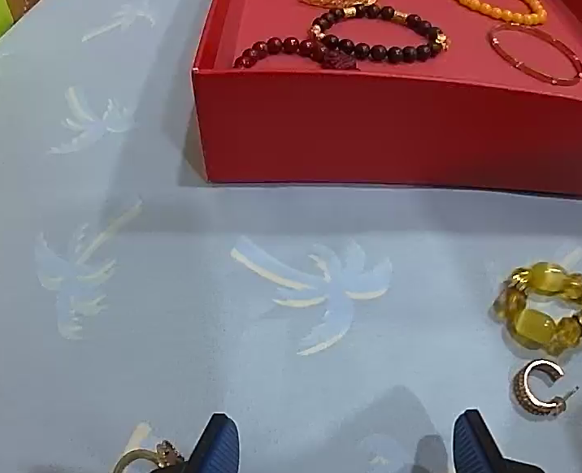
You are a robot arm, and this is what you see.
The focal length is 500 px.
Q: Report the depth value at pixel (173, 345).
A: Roughly 14.3 centimeters.
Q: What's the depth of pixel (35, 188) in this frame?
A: 18.0 centimeters.
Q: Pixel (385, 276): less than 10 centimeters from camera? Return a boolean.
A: False
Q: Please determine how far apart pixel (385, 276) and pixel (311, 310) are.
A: ~2.7 centimeters
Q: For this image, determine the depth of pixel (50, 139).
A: Somewhere near 19.7 centimeters.
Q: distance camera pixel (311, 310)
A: The camera is 15.1 centimeters from pixel (311, 310).
